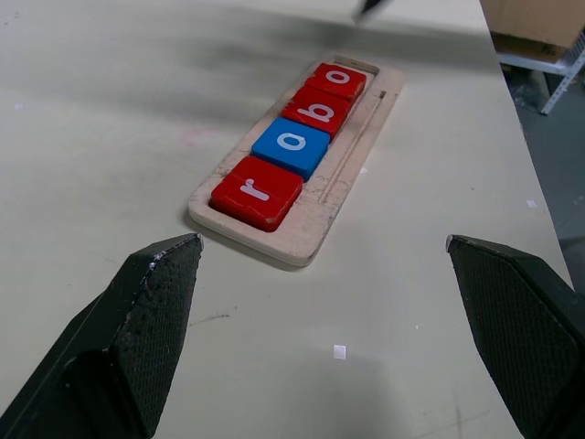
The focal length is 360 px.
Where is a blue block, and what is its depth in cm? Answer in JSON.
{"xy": [291, 145], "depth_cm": 18.0}
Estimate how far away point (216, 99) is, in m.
0.218
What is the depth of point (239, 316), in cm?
13.5
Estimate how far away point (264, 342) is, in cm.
12.9
